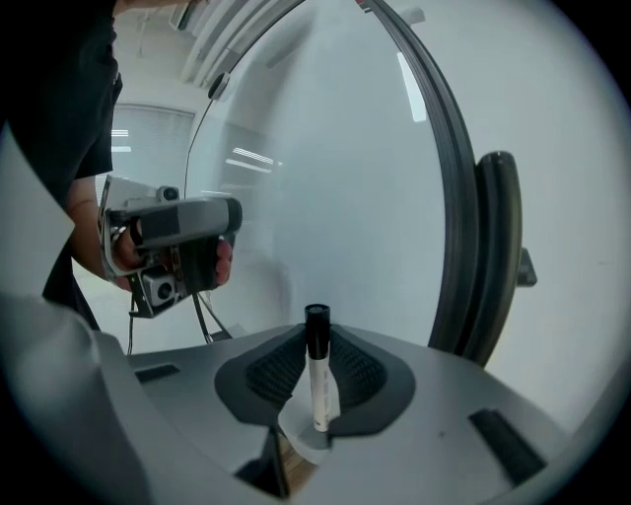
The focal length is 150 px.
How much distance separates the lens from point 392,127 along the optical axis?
81 mm

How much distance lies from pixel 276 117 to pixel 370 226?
0.626 feet

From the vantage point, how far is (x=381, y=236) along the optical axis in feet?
0.33

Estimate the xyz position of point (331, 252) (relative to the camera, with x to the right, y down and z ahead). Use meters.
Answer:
(0.013, 0.001, 0.132)

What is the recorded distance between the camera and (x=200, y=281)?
128mm

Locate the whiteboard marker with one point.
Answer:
(317, 381)

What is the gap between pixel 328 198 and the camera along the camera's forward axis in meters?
0.13

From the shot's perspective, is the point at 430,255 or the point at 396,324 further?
the point at 396,324

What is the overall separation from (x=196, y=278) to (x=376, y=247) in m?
0.17

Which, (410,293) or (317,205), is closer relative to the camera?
(410,293)

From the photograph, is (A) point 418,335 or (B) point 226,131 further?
(B) point 226,131

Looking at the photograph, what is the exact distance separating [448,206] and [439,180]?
1.7 centimetres

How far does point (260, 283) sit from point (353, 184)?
0.630ft

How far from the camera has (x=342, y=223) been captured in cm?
12.1

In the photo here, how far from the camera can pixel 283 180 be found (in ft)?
0.52

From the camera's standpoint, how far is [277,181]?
166 mm

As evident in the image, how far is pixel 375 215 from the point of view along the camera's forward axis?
0.10 m

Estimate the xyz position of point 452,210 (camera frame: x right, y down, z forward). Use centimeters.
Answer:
(7.9, -2.4, 6.7)
